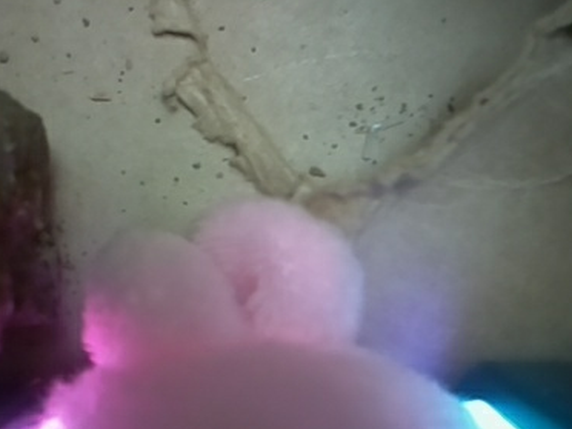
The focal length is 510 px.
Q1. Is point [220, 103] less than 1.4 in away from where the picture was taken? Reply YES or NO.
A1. NO.

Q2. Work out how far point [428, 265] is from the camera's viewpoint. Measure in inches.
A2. 2.6

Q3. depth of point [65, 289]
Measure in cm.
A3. 5.6

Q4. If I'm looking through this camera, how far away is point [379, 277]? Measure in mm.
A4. 67

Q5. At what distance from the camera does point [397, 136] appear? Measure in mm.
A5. 69

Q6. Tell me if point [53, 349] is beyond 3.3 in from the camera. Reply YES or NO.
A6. NO.

